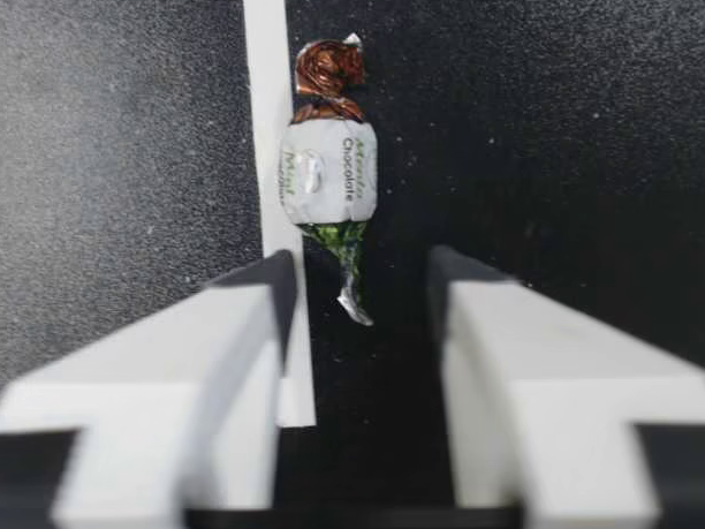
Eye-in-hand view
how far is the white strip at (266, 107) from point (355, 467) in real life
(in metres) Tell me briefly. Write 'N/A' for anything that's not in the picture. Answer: The straight-line distance between point (355, 467) and the white strip at (266, 107) is 0.084 m.
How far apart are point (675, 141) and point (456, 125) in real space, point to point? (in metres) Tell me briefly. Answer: Taking depth into account, point (675, 141) and point (456, 125) are 0.048 m apart.
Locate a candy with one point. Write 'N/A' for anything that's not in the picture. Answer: (328, 178)
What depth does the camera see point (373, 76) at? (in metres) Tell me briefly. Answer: The distance from the camera to point (373, 76) is 0.161 m.
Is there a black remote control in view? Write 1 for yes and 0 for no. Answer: 0
